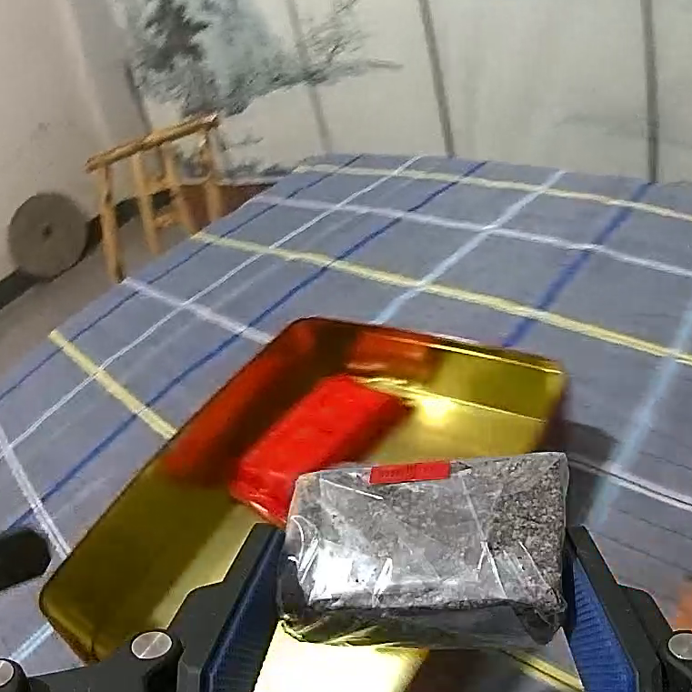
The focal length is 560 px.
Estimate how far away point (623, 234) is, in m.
0.46
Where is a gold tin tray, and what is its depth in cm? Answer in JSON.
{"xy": [175, 530], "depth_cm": 28.6}
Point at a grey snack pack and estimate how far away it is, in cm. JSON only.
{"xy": [422, 555], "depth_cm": 10.6}
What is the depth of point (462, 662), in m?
0.21
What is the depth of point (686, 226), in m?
0.46
